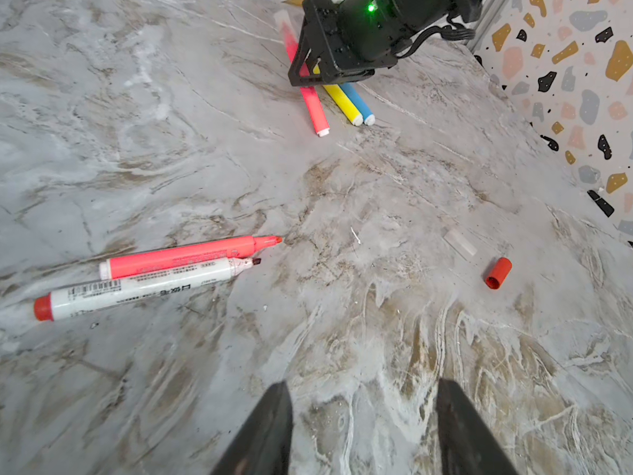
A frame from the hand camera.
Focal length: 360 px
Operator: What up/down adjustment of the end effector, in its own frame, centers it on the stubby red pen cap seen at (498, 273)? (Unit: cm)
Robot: 15.2 cm down.
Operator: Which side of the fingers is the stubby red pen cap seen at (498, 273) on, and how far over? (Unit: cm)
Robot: 14.5 cm to the right.
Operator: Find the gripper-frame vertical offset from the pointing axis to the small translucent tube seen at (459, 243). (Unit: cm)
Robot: 13.4 cm down.
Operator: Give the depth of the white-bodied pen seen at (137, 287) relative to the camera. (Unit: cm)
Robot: 22.9 cm.
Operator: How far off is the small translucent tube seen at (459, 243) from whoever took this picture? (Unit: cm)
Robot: 40.5 cm.
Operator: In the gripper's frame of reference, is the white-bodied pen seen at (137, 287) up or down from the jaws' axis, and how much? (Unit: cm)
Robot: 6.1 cm down.
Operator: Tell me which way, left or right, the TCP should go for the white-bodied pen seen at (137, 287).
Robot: Left.
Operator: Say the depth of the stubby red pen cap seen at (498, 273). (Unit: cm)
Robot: 38.8 cm.
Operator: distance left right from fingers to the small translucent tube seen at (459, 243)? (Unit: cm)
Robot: 10.8 cm to the right.
